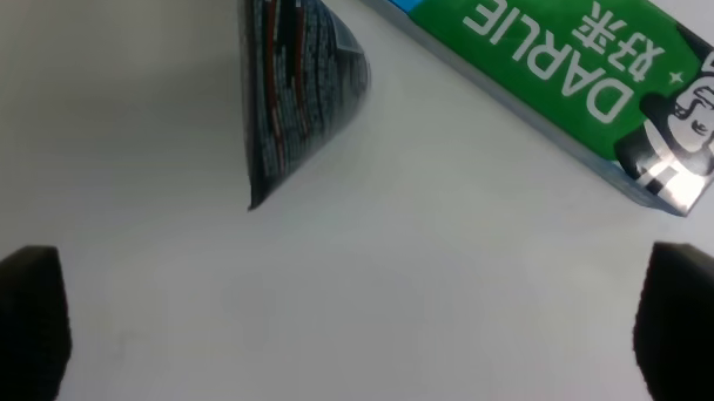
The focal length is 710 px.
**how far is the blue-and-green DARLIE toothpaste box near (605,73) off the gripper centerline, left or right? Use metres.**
0.097 right

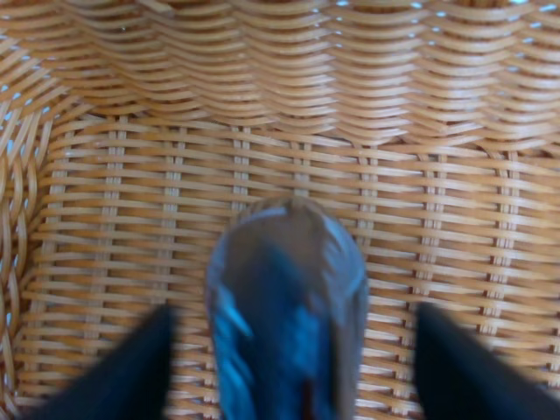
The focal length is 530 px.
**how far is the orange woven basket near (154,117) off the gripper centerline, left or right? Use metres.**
0.046 left

